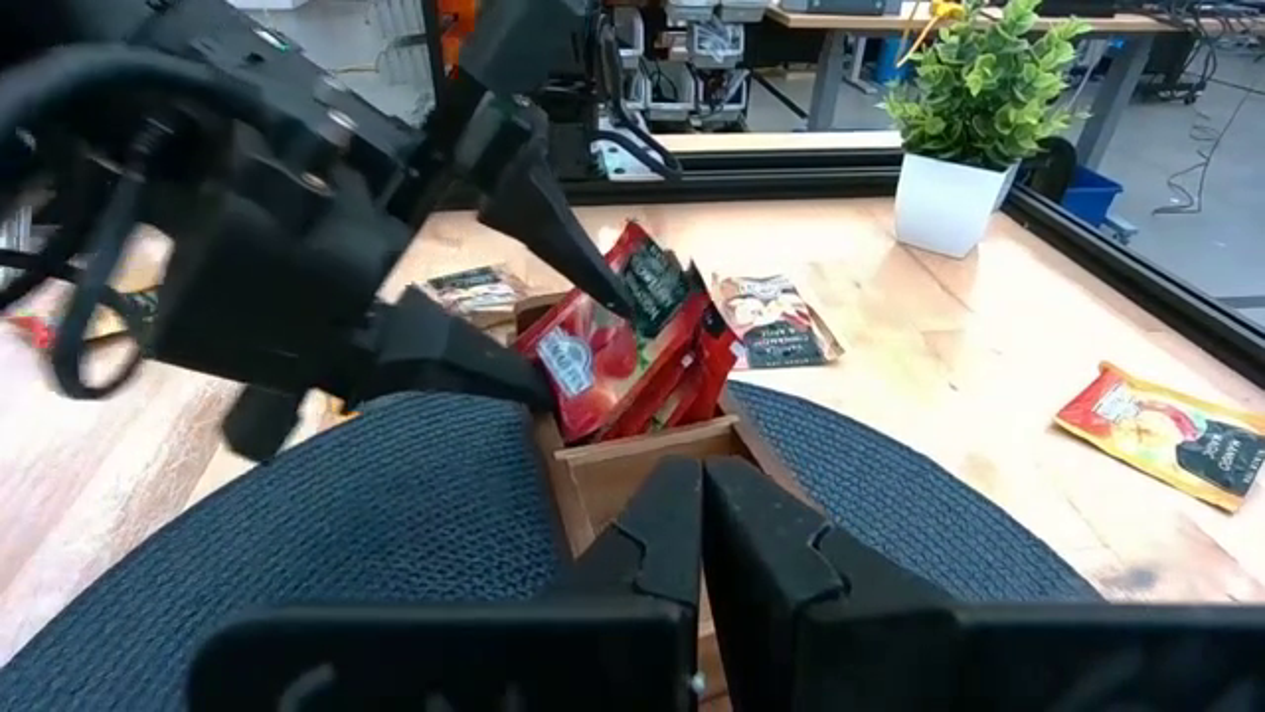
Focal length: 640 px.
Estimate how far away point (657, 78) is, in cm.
200.4
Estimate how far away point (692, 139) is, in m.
0.644
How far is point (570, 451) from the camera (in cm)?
22.3
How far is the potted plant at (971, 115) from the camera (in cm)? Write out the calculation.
Actual size ≈ 8.7 cm
Endpoints: (918, 74), (1026, 157)
Apparent size = √((1026 − 918)² + (157 − 74)²) = 136 px
Depth = focal length × actual size / apparent size = 640 × 8.7 / 136 = 40.9 cm
